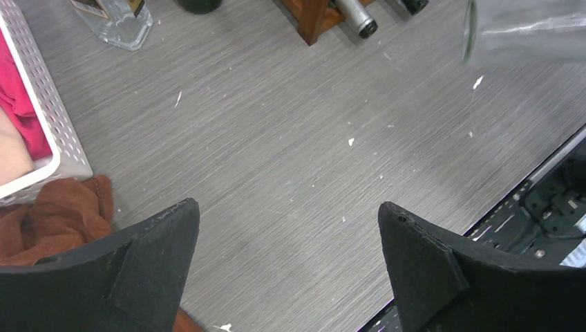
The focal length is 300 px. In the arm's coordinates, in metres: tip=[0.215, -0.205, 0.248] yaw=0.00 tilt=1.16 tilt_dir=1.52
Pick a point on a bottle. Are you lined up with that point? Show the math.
Bottle: at (119, 19)
Where the gripper would land if it went straight down: (269, 234)
Error right in the picture ≈ -0.192 m
Error up in the picture ≈ 0.250 m
Picture right, in the arm's axes = (cos(yaw), sin(yaw)) = (cos(0.00), sin(0.00)) = (1.000, 0.000)
Picture up, in the arm's axes = (-sin(yaw), cos(yaw)) = (0.000, 1.000)
Move = error right × picture right + error up × picture up = -0.192 × (1.000, 0.000) + 0.250 × (0.000, 1.000) = (-0.192, 0.250) m
Goal = tip + move = (0.215, -0.205) + (-0.192, 0.250) = (0.023, 0.045) m
Distance to move = √((-0.192)² + 0.250²) = 0.315 m
Lined up (within 0.02 m)? 0.315 ≥ 0.02, so no
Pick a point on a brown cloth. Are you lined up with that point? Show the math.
Brown cloth: at (45, 228)
Where the gripper would land if it went straight down: (269, 234)
Error right in the picture ≈ -0.233 m
Error up in the picture ≈ 0.000 m
Picture right, in the arm's axes = (cos(yaw), sin(yaw)) = (cos(0.00), sin(0.00)) = (1.000, 0.000)
Picture up, in the arm's axes = (-sin(yaw), cos(yaw)) = (0.000, 1.000)
Move = error right × picture right + error up × picture up = -0.233 × (1.000, 0.000) + 0.000 × (0.000, 1.000) = (-0.233, 0.000) m
Goal = tip + move = (0.215, -0.205) + (-0.233, 0.000) = (-0.018, -0.205) m
Distance to move = √((-0.233)² + 0.000²) = 0.233 m
Lined up (within 0.02 m)? 0.233 ≥ 0.02, so no
